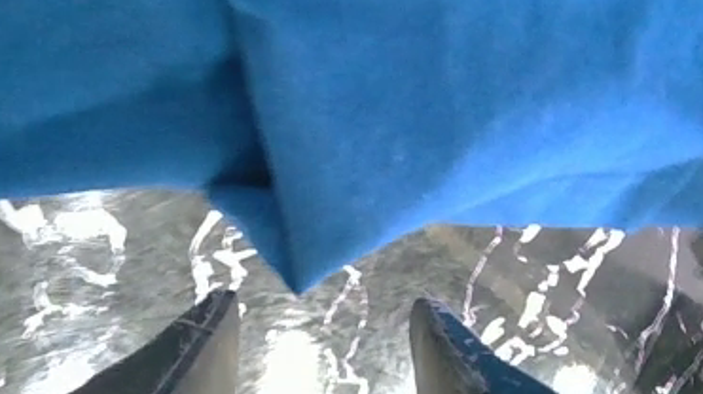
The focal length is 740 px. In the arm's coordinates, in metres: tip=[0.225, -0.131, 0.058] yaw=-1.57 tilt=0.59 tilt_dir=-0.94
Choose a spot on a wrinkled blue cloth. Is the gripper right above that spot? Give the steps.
Wrinkled blue cloth: at (366, 2)
Going straight down, the gripper lands at: (295, 279)
Gap right in the picture ≈ 0.029 m
Gap up in the picture ≈ 0.051 m
Picture right, in the arm's axes = (cos(yaw), sin(yaw)) = (cos(-1.57), sin(-1.57)) = (0.001, -1.000)
Picture up, in the arm's axes = (-sin(yaw), cos(yaw)) = (1.000, 0.001)
Move = gap right · picture right + gap up · picture up = 0.029 · (0.001, -1.000) + 0.051 · (1.000, 0.001) = (0.051, -0.029) m
New position = tip + move = (0.225, -0.131) + (0.051, -0.029) = (0.276, -0.160) m
Distance to move = √(0.051² + (-0.029)²) = 0.059 m
Lined up (within 0.02 m)? 0.059 ≥ 0.02, so no
